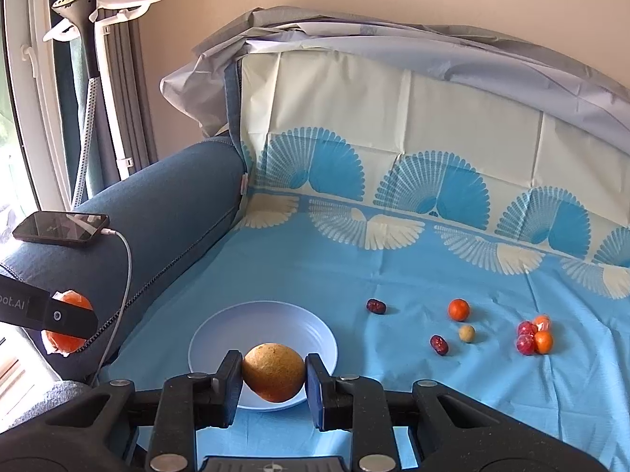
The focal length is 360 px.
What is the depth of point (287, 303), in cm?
52.5
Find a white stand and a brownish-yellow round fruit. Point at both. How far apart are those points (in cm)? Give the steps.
White stand: at (104, 56), depth ≈ 71.0 cm
Brownish-yellow round fruit: at (273, 371), depth ≈ 12.4 cm
Difference across the image ≈ 75.2 cm
Depth difference = 71.0 - 12.4 = 58.6 cm
Total distance = √(difference across the image² + depth difference²) = √(75.2² + 58.6²) = 95.3 cm
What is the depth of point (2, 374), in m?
0.919
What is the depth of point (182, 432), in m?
0.068
